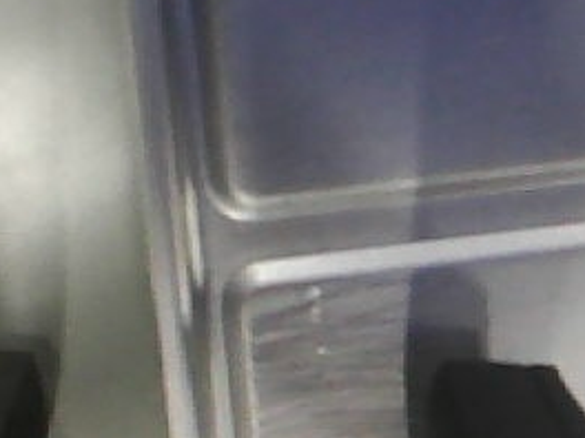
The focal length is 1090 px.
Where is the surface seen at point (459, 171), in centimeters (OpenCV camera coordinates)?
(1.9, -0.5, 12.3)

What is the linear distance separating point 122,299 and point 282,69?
0.03 metres

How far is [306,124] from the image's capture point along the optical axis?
0.391 feet

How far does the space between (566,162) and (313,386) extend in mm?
38

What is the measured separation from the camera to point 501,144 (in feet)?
0.40

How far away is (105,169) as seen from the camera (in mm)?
119

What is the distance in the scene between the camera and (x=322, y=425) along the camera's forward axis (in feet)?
0.42

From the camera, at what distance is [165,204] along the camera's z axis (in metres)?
0.12

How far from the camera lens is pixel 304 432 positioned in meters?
0.13

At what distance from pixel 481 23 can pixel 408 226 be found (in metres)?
0.02

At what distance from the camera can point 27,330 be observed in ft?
0.41

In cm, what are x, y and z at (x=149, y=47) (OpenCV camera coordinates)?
(-1.5, -1.8, 11.5)

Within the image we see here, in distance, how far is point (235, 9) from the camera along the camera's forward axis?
0.12 metres

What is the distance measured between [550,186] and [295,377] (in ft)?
0.12

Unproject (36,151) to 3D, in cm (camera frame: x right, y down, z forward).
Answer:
(-2.8, -0.7, 11.8)

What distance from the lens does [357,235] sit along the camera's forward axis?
123 millimetres

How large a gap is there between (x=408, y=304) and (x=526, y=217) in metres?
0.02
